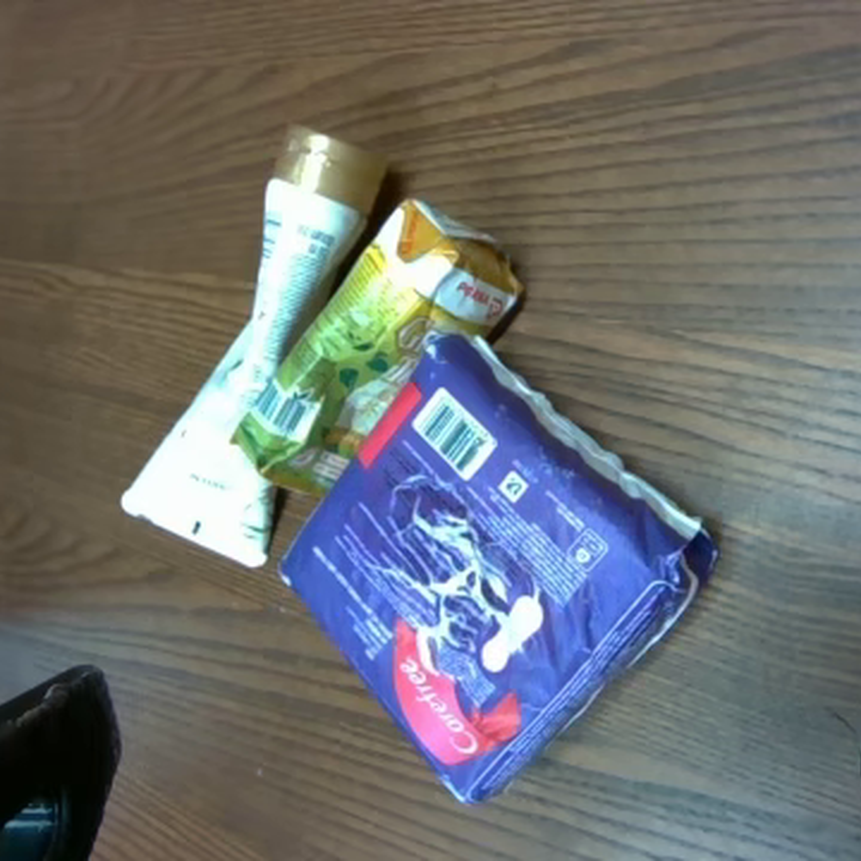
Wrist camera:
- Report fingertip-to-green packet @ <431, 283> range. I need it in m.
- 0.224 meters.
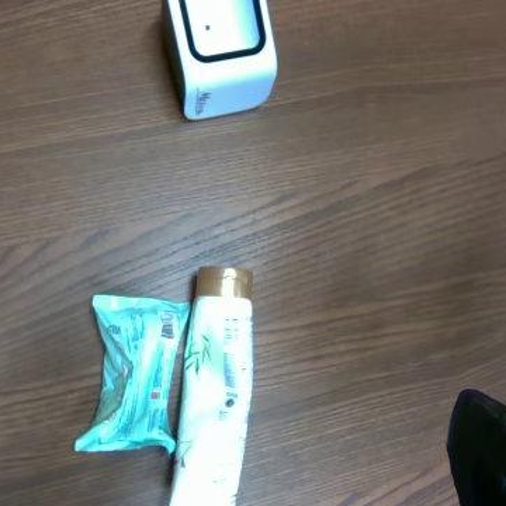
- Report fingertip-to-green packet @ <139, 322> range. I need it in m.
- 0.291 meters.
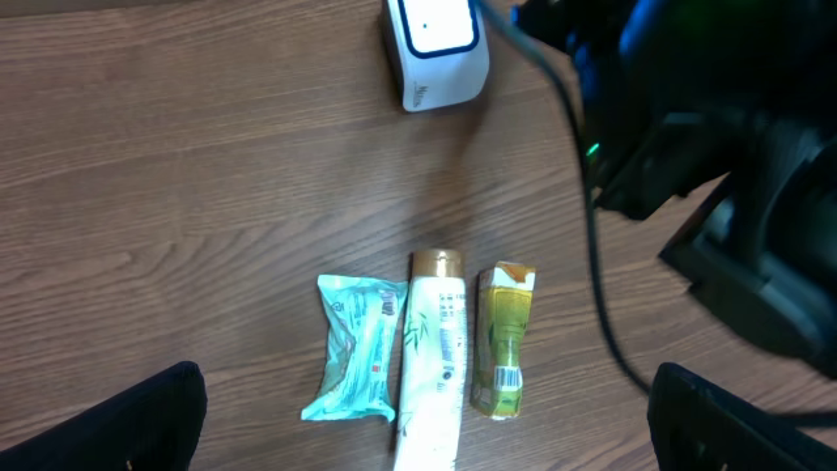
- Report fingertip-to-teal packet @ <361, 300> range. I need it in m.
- 0.295 meters.
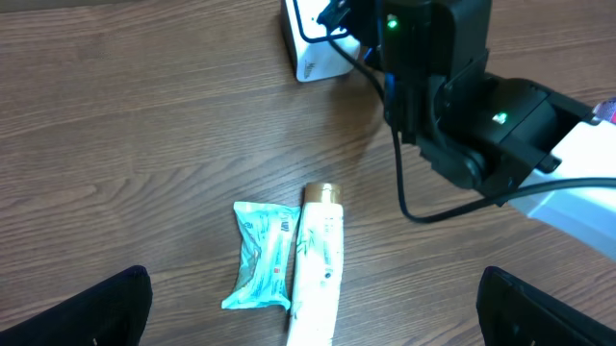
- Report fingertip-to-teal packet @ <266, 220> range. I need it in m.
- 0.291 meters.
